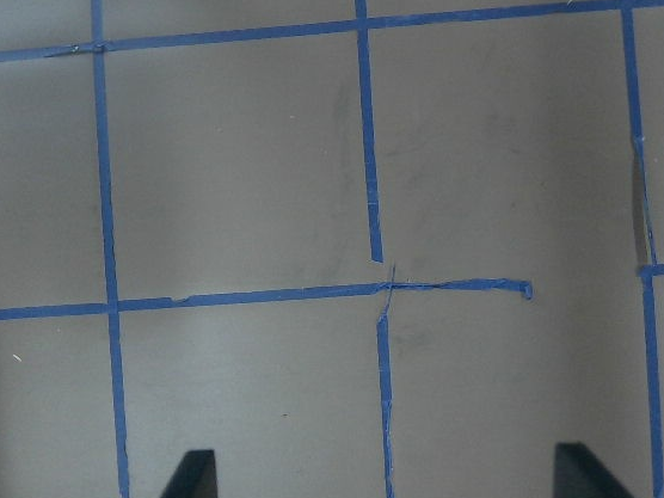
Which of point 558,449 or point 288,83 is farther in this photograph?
point 288,83

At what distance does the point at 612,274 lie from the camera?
0.495 metres

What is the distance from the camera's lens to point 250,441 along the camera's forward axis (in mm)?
514

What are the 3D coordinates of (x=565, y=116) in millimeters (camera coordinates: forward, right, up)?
(494, 208, 118)

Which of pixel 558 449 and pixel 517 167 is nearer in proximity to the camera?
pixel 558 449

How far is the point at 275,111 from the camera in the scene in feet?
1.662

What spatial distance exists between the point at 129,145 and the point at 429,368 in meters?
0.343

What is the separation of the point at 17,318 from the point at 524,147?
0.494 metres

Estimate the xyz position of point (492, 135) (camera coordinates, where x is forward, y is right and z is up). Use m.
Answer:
(0.498, 0.144, 0.102)

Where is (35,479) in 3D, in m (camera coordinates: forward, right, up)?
(0.525, -0.282, -0.219)

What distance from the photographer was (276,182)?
508 mm

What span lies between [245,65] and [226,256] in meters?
0.174

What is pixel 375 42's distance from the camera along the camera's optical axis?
50.1cm

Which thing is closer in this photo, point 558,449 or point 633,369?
point 558,449

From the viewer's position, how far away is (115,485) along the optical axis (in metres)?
0.521

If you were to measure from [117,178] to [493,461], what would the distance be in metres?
0.433

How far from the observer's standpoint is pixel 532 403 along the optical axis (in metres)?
0.500

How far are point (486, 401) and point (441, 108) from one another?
27.0cm

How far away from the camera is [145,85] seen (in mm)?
511

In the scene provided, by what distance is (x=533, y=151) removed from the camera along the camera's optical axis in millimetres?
496
